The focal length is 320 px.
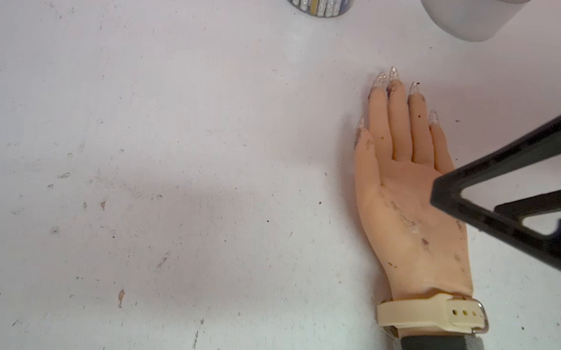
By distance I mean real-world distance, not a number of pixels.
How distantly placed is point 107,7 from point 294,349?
0.995 ft

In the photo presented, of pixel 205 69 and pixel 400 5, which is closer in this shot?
pixel 205 69

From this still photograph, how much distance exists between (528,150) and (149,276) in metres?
0.218

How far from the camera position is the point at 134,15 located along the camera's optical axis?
0.911ft

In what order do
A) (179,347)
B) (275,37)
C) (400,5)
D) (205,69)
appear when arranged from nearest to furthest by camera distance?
(179,347) < (205,69) < (275,37) < (400,5)

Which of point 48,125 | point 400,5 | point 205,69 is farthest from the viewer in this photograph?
point 400,5

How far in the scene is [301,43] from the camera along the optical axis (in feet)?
1.045

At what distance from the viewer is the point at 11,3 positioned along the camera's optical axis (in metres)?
0.248

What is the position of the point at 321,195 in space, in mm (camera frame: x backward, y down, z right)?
(-264, 16, 31)

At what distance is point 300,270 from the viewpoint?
0.237 meters

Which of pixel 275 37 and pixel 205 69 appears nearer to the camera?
pixel 205 69

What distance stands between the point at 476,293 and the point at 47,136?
0.350 m

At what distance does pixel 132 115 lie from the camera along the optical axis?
24.2cm

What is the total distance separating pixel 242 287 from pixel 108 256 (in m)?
0.094

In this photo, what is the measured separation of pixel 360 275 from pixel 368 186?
63 millimetres

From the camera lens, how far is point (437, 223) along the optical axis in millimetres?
240

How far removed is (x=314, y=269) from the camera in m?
0.240

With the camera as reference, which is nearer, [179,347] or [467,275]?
[179,347]

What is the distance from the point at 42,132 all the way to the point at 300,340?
9.24 inches

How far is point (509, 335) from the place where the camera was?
26.6 cm

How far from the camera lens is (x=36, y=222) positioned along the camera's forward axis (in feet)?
0.642

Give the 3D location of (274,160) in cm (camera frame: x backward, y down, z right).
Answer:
(-26.3, -1.0, -0.7)

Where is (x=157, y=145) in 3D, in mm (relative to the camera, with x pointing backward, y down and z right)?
(-239, -21, -96)
